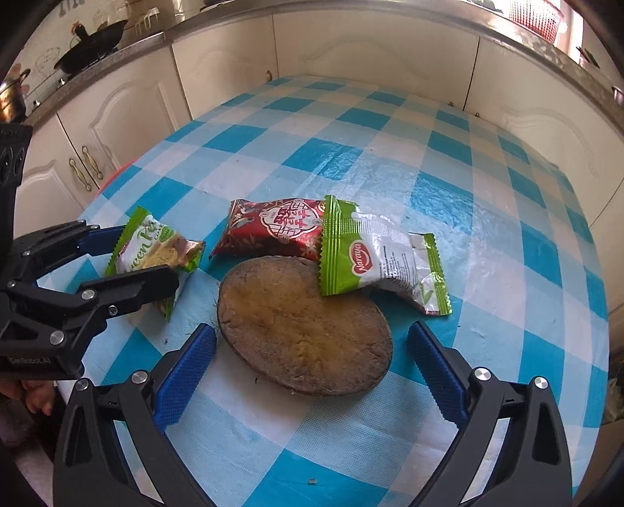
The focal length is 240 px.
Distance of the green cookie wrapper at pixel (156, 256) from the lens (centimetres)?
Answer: The range from the camera to the green cookie wrapper at pixel (156, 256) is 11.5 centimetres.
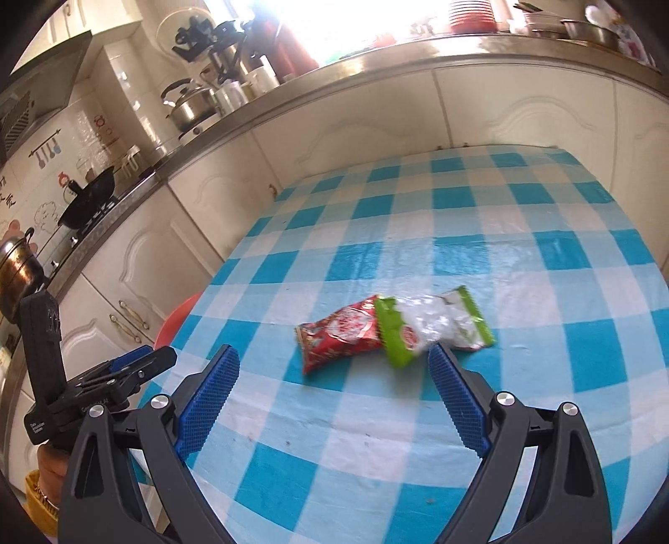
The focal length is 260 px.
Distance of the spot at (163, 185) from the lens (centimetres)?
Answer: The range from the camera to the spot at (163, 185) is 67.7 centimetres.
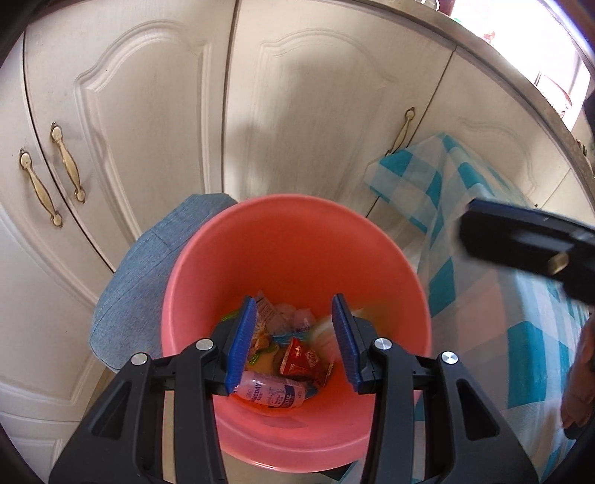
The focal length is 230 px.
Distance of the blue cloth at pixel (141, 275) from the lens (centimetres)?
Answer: The range from the camera to the blue cloth at pixel (141, 275) is 17.0 centimetres.
